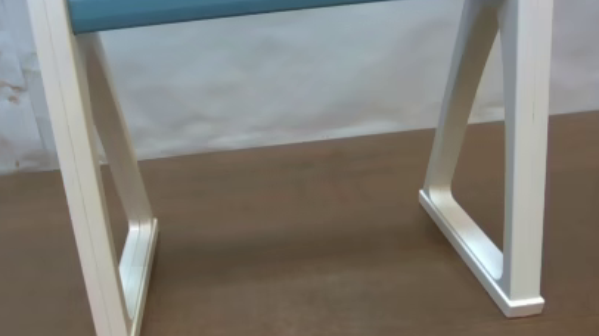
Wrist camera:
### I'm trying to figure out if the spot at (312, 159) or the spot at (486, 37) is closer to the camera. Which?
The spot at (486, 37)

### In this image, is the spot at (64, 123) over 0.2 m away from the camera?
Yep

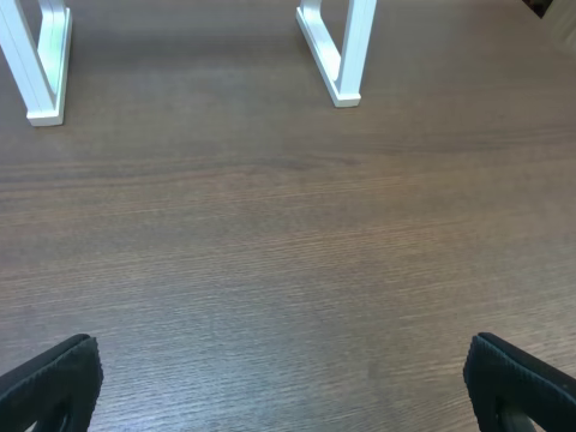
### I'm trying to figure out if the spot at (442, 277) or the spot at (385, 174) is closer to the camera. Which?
The spot at (442, 277)

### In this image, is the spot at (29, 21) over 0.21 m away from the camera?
Yep

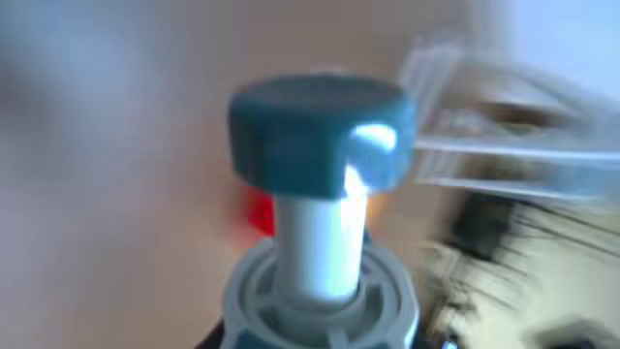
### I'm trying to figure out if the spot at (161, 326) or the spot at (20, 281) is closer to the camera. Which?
The spot at (20, 281)

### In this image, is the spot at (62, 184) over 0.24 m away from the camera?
Nope

